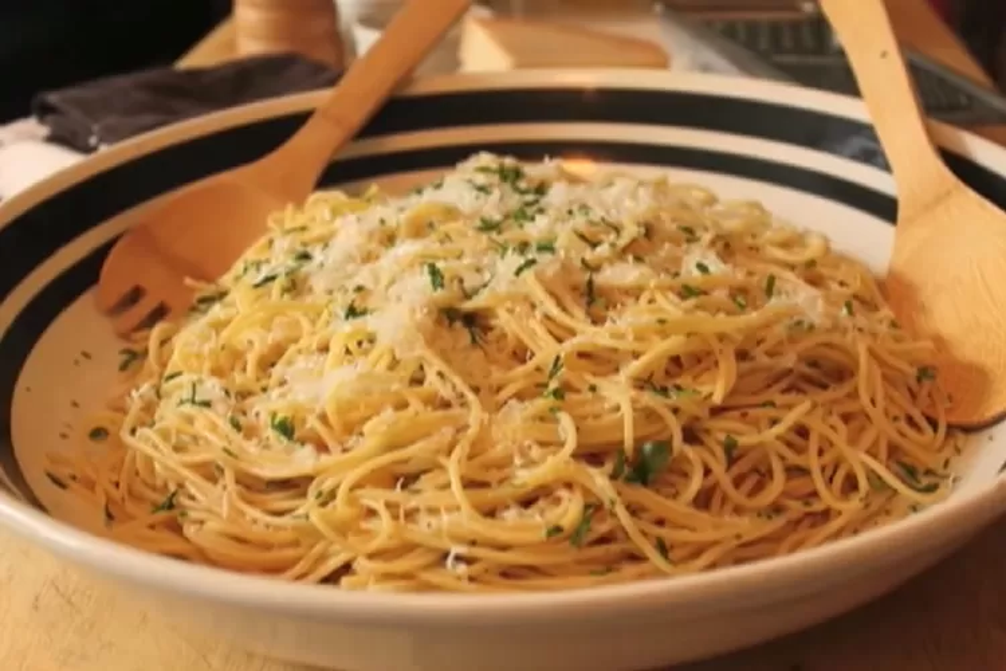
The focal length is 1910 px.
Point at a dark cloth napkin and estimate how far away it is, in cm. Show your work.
Location: (169, 97)
Endpoints: (40, 121), (333, 70)
Apparent size = sqrt((333 - 40)^2 + (121 - 70)^2) = 297 px
Real size: about 13.6 cm
Distance from the camera = focal length * real size / apparent size = 1910 * 13.6 / 297 = 87.5 cm
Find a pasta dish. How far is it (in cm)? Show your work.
Location: (518, 389)
Endpoints: (55, 456), (934, 369)
Apparent size = sqrt((934 - 55)^2 + (456 - 369)^2) = 883 px
Real size: about 27.8 cm
Distance from the camera = focal length * real size / apparent size = 1910 * 27.8 / 883 = 60.1 cm
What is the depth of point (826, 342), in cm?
61.7
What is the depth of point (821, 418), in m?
0.606
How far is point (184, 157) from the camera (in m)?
0.729
